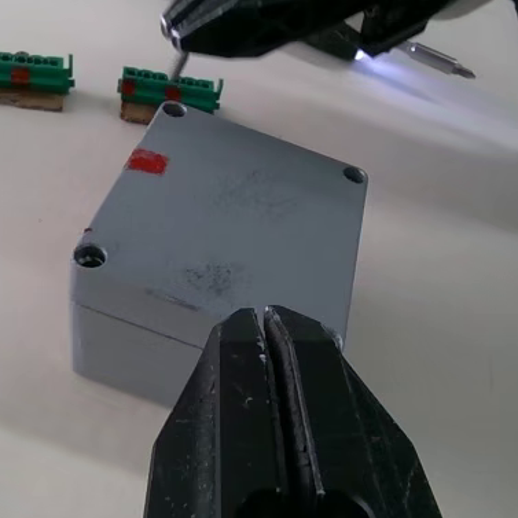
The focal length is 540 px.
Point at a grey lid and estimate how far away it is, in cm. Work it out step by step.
Pixel: (224, 215)
Endpoints: (107, 197), (351, 281)
Size in pixels = sqrt((351 - 107)^2 + (281 - 197)^2) = 258 px
Physical size ≈ 7.3 cm
Depth = focal length * physical size / size in pixels = 540 * 7.3 / 258 = 15.3 cm
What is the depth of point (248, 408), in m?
0.07
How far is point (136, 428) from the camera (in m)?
0.17
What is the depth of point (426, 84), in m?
0.35
